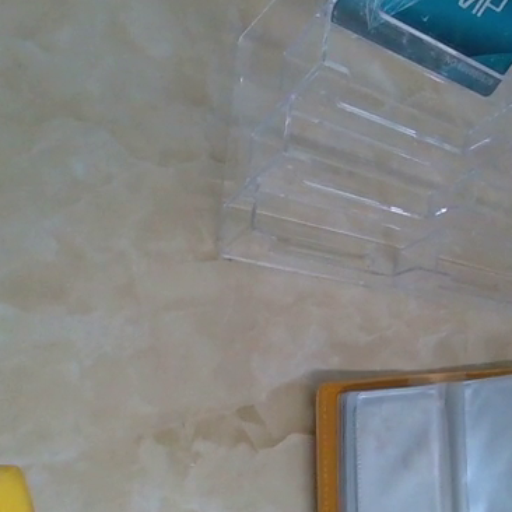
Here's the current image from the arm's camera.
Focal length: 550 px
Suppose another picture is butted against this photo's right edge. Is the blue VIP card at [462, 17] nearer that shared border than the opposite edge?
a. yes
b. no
a. yes
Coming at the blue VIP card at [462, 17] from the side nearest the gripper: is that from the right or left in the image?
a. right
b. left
b. left
